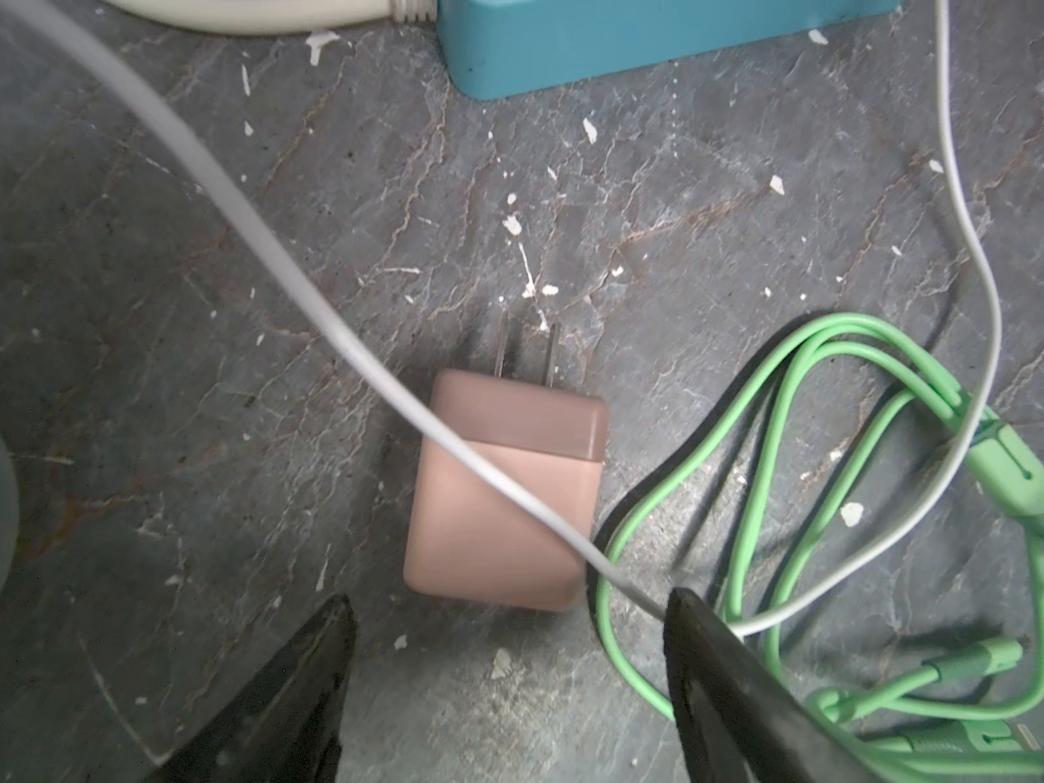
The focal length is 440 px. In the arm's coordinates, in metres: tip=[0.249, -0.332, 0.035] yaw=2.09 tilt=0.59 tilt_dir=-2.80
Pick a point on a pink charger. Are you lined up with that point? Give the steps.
Pink charger: at (496, 515)
Where the gripper would land: (511, 620)
Error right in the picture ≈ -0.003 m
Error up in the picture ≈ 0.021 m
Picture right, in the arm's axes = (cos(yaw), sin(yaw)) = (cos(2.09), sin(2.09)) = (-0.496, 0.868)
Picture up, in the arm's axes = (-sin(yaw), cos(yaw)) = (-0.868, -0.496)
Move = error right × picture right + error up × picture up = -0.003 × (-0.496, 0.868) + 0.021 × (-0.868, -0.496) = (-0.017, -0.013) m
New position = tip + move = (0.249, -0.332) + (-0.017, -0.013) = (0.232, -0.345) m
Length of the move = √((-0.017)² + (-0.013)²) = 0.021 m
Lined up (within 0.02 m)? 0.021 ≥ 0.02, so no
